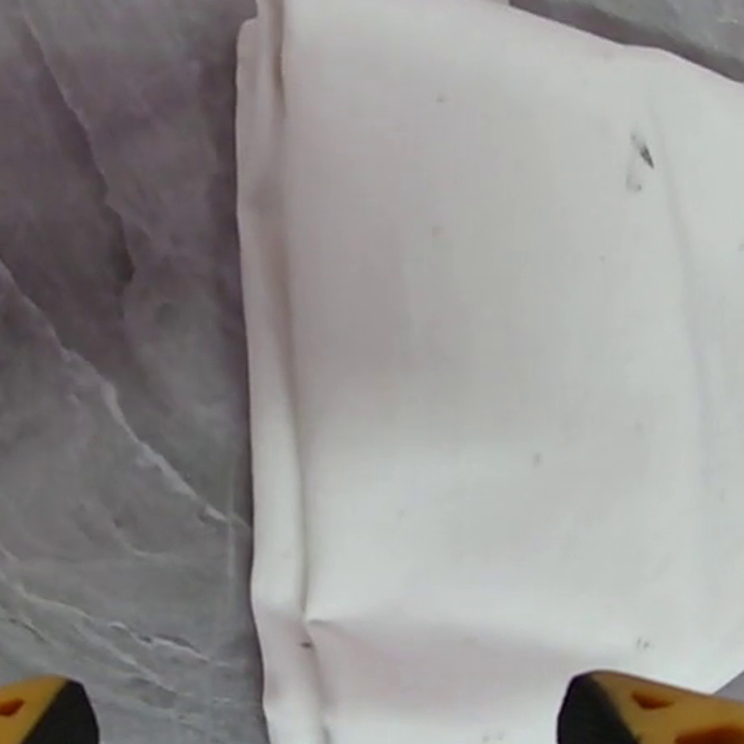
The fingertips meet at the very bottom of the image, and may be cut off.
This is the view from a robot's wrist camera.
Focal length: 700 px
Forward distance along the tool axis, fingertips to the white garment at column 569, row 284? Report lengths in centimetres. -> Estimated 9.4 centimetres.
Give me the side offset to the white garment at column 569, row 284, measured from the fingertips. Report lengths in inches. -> Something like 2.2 inches right.
